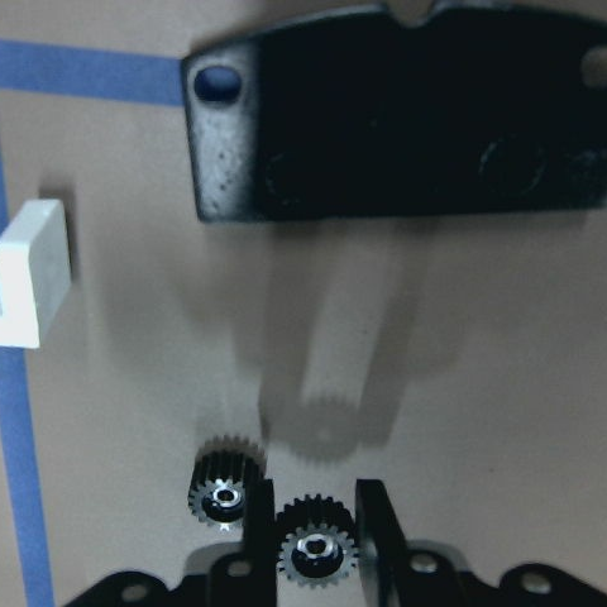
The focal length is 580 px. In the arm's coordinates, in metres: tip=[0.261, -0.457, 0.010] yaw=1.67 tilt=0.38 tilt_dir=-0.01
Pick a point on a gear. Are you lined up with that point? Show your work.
Gear: at (312, 554)
Where the gripper would land: (314, 515)
Error right in the image ≈ -0.001 m
Error up in the image ≈ 0.001 m
Image right, in the arm's axes = (cos(yaw), sin(yaw)) = (cos(1.67), sin(1.67)) = (-0.099, 0.995)
Image up, in the arm's axes = (-sin(yaw), cos(yaw)) = (-0.995, -0.099)
Move = error right * image right + error up * image up = -0.001 * (-0.099, 0.995) + 0.001 * (-0.995, -0.099) = (-0.001, -0.001) m
Target = tip + move = (0.261, -0.457) + (-0.001, -0.001) = (0.260, -0.458) m
Length of the move = sqrt((-0.001)^2 + (-0.001)^2) = 0.001 m
Lined up (within 0.02 m)? 0.001 < 0.02, so yes
